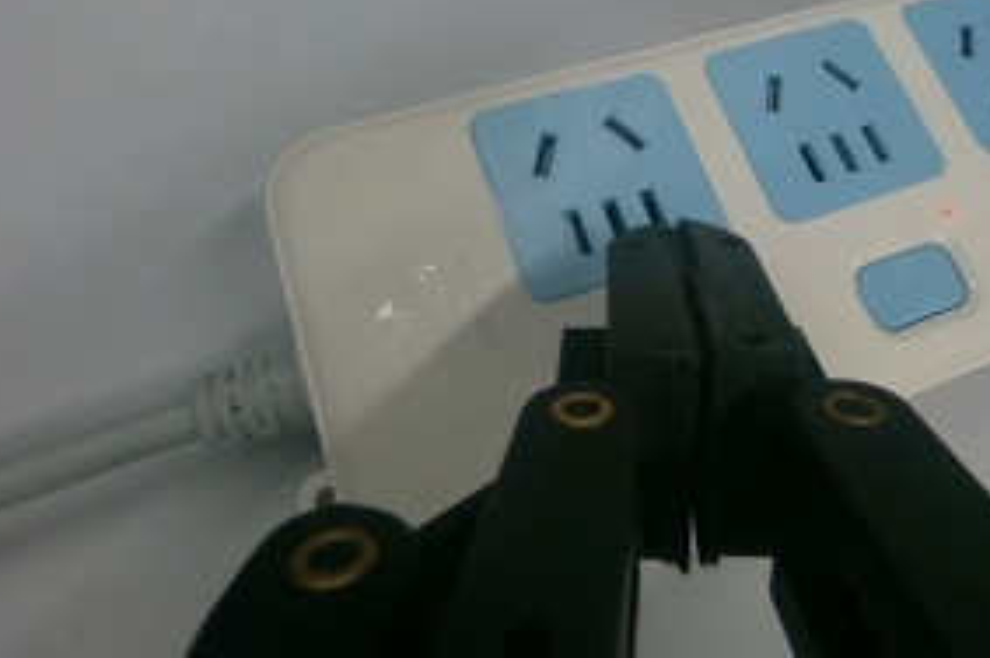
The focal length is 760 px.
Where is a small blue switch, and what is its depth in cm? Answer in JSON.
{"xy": [914, 288], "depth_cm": 12.2}
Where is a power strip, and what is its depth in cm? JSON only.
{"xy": [939, 134], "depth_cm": 13.4}
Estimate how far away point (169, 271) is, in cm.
13.8
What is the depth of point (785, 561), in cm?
7.4
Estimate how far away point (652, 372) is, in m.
0.077
